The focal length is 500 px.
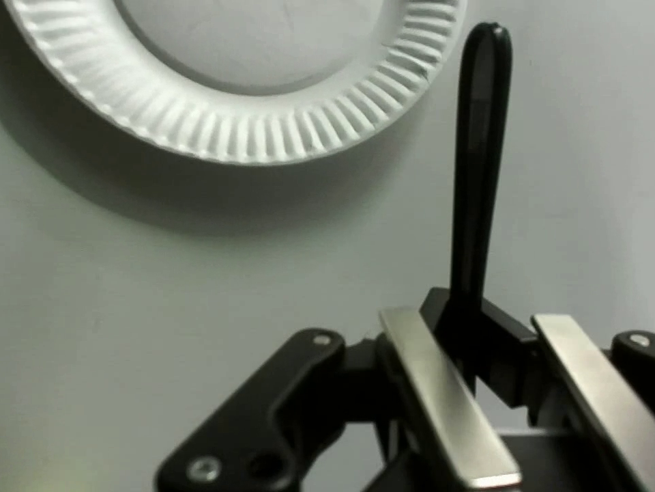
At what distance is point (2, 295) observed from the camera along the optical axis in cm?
23.2

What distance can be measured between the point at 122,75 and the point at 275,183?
83 millimetres

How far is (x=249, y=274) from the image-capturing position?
249mm

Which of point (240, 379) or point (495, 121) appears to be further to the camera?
point (240, 379)

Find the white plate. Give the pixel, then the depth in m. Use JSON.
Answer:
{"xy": [263, 130], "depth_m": 0.242}

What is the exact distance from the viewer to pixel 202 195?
24.6 cm

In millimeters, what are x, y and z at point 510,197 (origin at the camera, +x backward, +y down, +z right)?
(-272, -27, 101)

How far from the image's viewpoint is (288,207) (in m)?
0.253

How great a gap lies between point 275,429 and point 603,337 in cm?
25.4

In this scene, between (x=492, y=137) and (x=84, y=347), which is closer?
(x=492, y=137)

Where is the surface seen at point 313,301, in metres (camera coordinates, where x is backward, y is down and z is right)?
(-0.253, 0.028, -0.007)

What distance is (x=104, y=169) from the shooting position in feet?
0.788

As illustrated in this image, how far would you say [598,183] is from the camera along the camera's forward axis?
28.2 centimetres

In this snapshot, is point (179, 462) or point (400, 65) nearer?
point (179, 462)

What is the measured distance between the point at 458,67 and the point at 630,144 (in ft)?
0.380

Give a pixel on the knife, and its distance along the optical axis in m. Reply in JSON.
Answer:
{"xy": [482, 149], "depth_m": 0.126}

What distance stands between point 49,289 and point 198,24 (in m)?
0.142

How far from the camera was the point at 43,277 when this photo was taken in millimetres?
235

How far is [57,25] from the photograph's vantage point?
0.228 m
